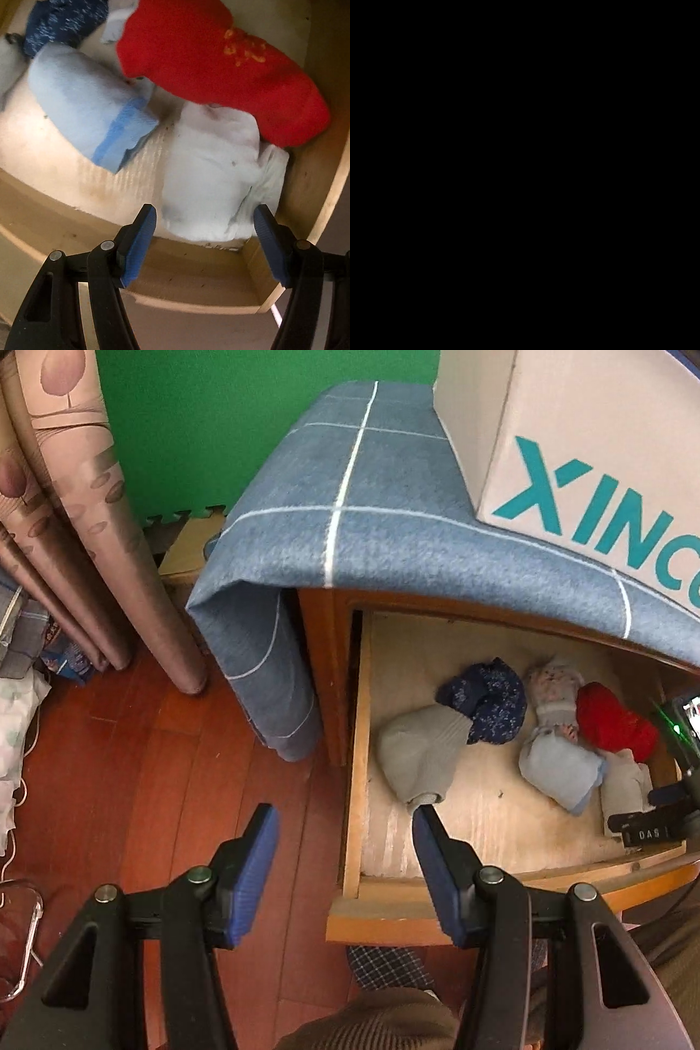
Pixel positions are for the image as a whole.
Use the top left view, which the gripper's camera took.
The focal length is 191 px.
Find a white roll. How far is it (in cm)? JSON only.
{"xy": [215, 177], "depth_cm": 12.1}
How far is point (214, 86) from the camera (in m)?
0.099
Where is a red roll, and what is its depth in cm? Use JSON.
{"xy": [205, 51], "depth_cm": 8.8}
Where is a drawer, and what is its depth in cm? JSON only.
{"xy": [338, 140], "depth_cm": 9.6}
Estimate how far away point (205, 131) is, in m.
0.114
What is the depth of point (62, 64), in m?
0.082
